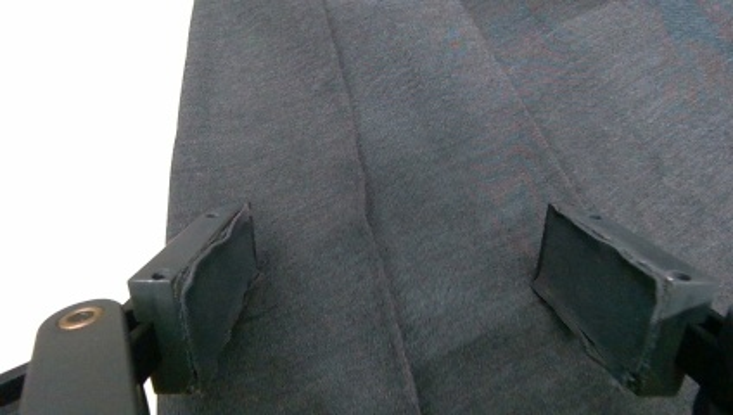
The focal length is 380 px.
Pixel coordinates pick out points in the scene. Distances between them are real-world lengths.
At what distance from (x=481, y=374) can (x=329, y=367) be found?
43 mm

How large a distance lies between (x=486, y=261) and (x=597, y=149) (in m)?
0.09

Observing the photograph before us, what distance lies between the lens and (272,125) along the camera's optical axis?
6.68 inches

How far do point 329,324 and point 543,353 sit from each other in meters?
0.06

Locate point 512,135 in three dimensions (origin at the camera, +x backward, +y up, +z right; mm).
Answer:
(-169, 33, 66)

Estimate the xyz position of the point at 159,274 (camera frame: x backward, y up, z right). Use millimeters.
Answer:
(-68, -12, -38)

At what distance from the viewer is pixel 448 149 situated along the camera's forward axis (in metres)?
0.17

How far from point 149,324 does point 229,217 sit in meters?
0.03

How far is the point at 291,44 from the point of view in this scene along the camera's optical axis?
190 millimetres

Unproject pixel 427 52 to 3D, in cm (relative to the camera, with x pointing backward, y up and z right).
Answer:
(-19.1, 7.9, 3.1)

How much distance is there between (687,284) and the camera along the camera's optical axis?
65 mm

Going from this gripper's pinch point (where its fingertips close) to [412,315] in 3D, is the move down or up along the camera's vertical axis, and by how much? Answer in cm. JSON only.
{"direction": "down", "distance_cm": 2.7}

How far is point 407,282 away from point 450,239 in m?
0.03

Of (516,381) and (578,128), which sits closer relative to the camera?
(516,381)

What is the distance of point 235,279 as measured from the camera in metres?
0.09

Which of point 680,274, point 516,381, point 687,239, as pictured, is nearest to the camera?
point 680,274

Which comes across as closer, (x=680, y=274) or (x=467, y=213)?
(x=680, y=274)

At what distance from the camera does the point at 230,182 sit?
156 mm

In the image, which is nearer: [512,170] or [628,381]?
[628,381]

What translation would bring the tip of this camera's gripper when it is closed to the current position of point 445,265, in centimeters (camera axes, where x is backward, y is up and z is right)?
(-1.9, -1.3, 1.8)

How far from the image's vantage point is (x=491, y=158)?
164 millimetres

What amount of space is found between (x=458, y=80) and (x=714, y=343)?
5.81 inches

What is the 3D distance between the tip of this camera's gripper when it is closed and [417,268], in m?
0.02

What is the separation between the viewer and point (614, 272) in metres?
0.08

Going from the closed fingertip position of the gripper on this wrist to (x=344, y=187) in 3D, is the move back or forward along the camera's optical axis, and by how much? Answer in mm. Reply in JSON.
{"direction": "forward", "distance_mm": 43}

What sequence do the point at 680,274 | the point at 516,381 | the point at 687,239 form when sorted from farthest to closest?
1. the point at 687,239
2. the point at 516,381
3. the point at 680,274

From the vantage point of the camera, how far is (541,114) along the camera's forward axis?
181 millimetres
